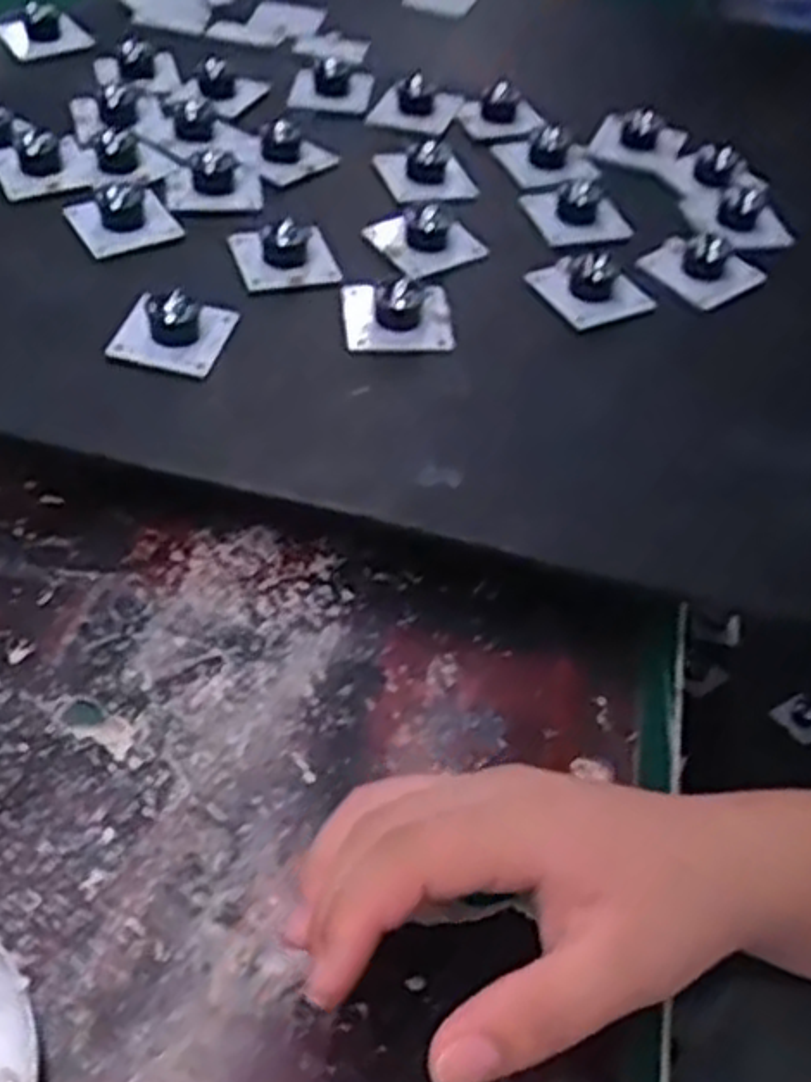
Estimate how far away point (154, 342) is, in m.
0.461
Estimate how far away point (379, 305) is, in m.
0.481
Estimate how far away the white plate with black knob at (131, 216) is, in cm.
52.1
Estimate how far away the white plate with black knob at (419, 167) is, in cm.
56.6
